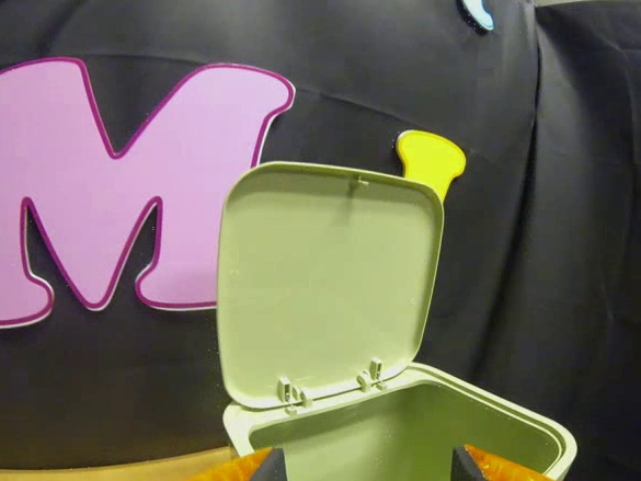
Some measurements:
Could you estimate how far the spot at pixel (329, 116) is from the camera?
The camera is 43.5 centimetres from the spot at pixel (329, 116).

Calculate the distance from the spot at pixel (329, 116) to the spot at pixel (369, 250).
I'd say 24.4 centimetres.

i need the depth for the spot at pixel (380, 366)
The spot at pixel (380, 366) sits about 30.2 centimetres away.

